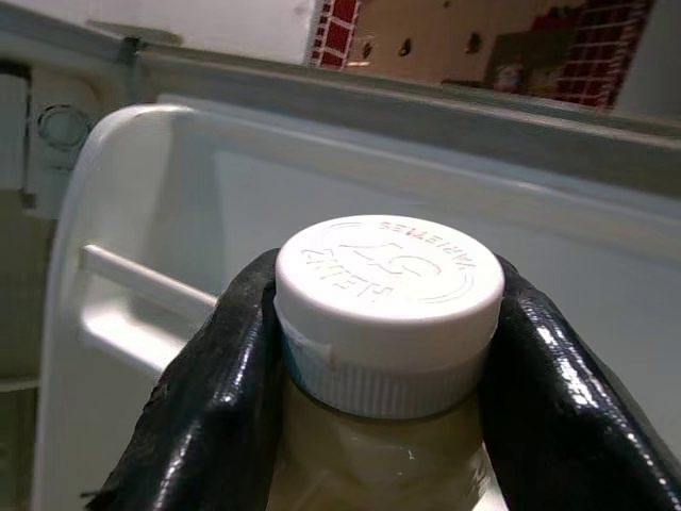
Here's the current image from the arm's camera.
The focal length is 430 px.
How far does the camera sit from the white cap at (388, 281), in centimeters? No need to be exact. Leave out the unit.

7

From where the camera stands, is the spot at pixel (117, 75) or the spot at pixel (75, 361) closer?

spot at pixel (75, 361)

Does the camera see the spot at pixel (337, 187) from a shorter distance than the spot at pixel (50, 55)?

yes

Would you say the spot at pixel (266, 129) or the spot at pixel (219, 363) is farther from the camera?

spot at pixel (266, 129)

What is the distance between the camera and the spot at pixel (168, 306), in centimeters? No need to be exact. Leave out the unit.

22

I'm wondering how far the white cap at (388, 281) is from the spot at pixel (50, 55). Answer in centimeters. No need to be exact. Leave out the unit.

37

